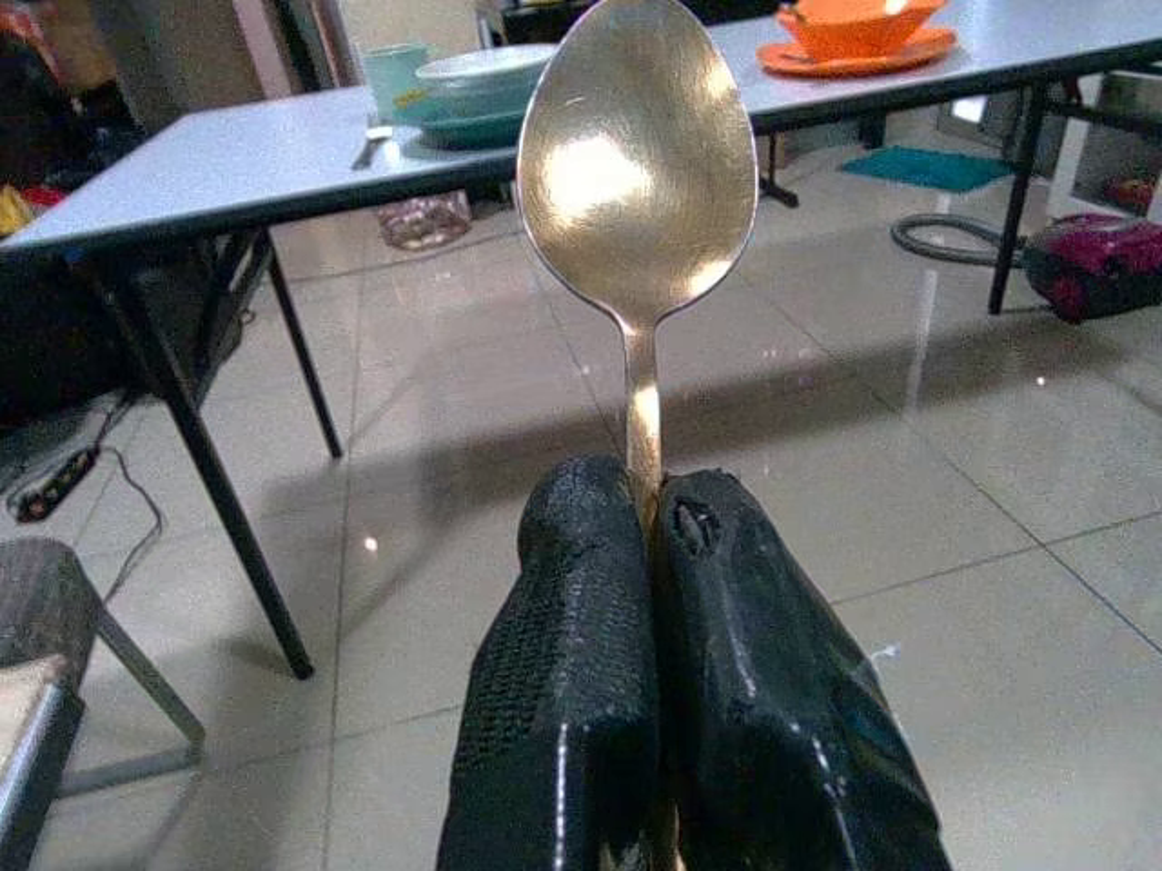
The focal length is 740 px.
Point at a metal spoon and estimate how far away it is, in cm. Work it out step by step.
Position in the image: (634, 166)
Edge pixels: (567, 287), (753, 211)
Span in the image = √((753 - 567)² + (287 - 211)²) = 201 px
Physical span ≈ 3.2 cm
Distance = focal length · physical span / span in the image = 740 · 3.2 / 201 = 11.8 cm
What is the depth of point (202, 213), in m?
0.638
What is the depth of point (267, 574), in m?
0.914
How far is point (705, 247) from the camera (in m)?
0.117
